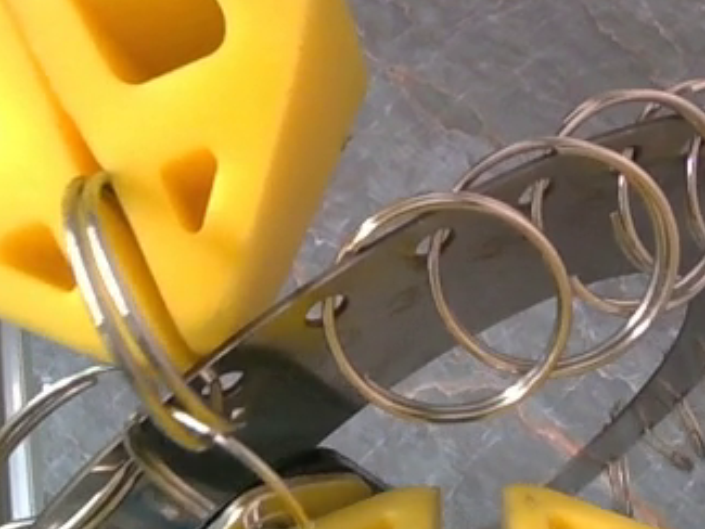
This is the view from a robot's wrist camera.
Question: need distance the spot at column 467, row 83 to the spot at column 510, row 74
In mm, please.
Answer: 21

Question: what depth is the spot at column 389, row 178 at
In mm, please.
Answer: 368

Question: Is the distance from the camera to the spot at column 530, row 462 smaller than the distance from the camera to the spot at column 654, row 76? Return a boolean.
Answer: True

Question: Of the spot at column 365, row 434 and the spot at column 510, row 74, which lies nearer to the camera?
Answer: spot at column 365, row 434

Question: The spot at column 20, row 161 and the spot at column 530, row 462: distance (mm)?
Answer: 243

Question: The spot at column 467, row 83 closer than 200 mm to the lens? Return a boolean.
Answer: False

Question: Checking: how far is the spot at column 20, row 161 from my camera right now (mm)?
Answer: 70

